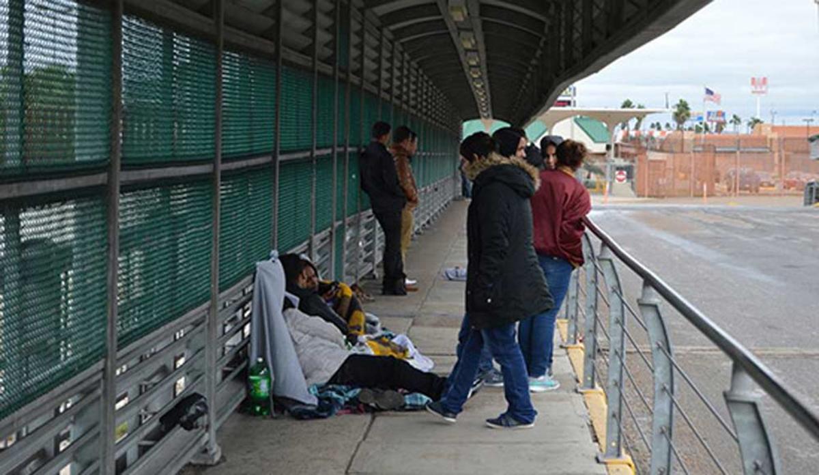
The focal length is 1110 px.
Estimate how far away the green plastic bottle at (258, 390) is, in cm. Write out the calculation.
Endpoints: (258, 357), (260, 415)
True span ≈ 33.8 cm
Span in the image = √((260 − 258)² + (415 − 357)²) = 58 px
Depth = focal length × true span / span in the image = 1110 × 33.8 / 58 = 646.9 cm
